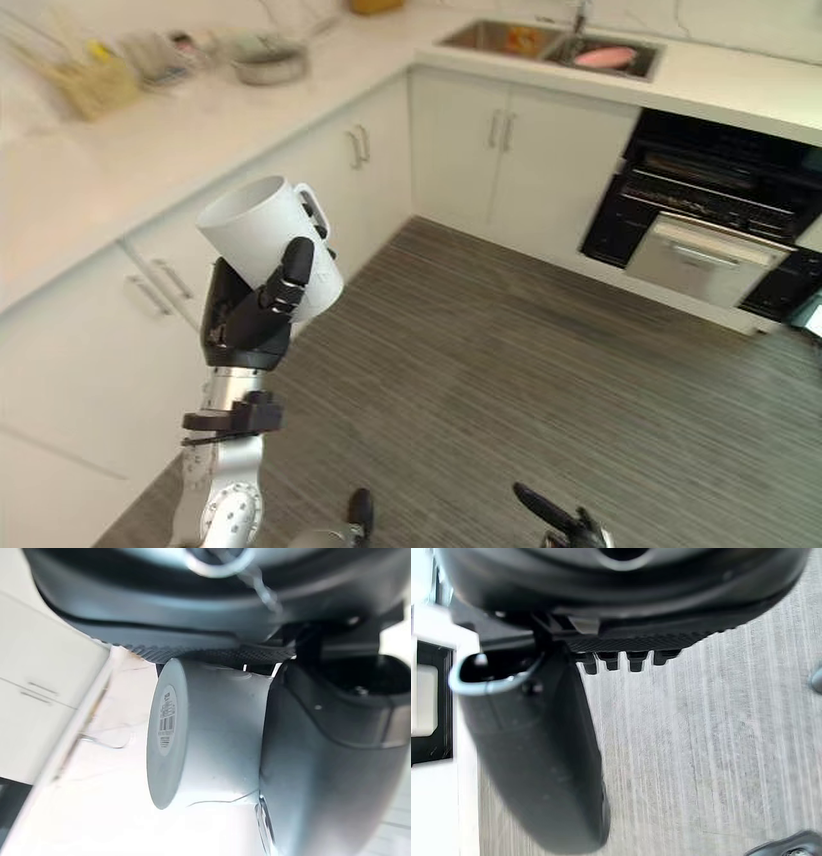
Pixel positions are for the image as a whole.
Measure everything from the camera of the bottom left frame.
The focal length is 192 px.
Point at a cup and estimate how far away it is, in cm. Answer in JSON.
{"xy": [205, 735], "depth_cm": 6.6}
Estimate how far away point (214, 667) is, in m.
0.079
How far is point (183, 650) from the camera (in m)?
0.074
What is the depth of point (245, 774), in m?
0.071
